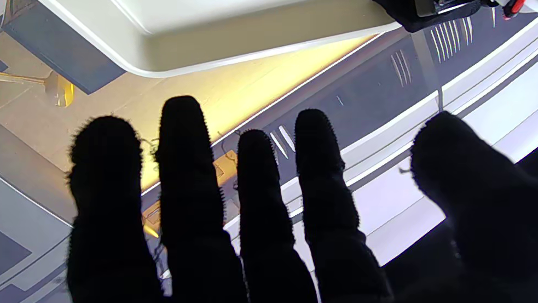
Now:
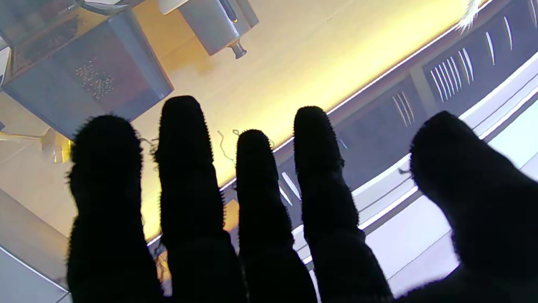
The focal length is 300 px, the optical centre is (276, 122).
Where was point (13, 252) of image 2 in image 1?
[22, 190]
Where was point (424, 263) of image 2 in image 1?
[409, 215]
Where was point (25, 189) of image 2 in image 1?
[30, 130]
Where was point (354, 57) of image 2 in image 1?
hidden
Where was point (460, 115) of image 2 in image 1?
[455, 78]
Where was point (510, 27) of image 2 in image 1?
out of view
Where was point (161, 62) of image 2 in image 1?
hidden
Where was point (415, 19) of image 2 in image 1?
out of view
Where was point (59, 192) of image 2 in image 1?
[64, 135]
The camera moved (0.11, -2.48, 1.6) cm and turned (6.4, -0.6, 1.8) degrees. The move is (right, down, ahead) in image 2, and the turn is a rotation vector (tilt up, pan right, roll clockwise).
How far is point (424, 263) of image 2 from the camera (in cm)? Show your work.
In image 1: (409, 215)
Lens distortion: small
Corrected for the turn = (409, 215) rotated by (-6.4, 0.6, -1.8) degrees = (422, 249)
Disparity in y = 249 - 263 = -14 px
Pixels from centre = 249 - 122 = 127 px
Depth = (focal length × move down - pixels from centre × move ahead) / disparity = (300 × (-2.48) - 127 × 1.6) / (-14) = (-744 - 203.2) / (-14) = -947.2 / (-14) = 67.7 cm
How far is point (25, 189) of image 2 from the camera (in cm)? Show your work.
In image 1: (30, 130)
Lens distortion: small
Corrected for the turn = (30, 130) rotated by (-6.4, 0.6, -1.8) degrees = (34, 171)
Disparity in y = 171 - 189 = -18 px
Pixels from centre = 171 - 122 = 49 px
Depth = (focal length × move down - pixels from centre × move ahead) / disparity = (300 × (-2.48) - 49 × 1.6) / (-18) = (-744 - 78.4) / (-18) = -822.4 / (-18) = 45.7 cm
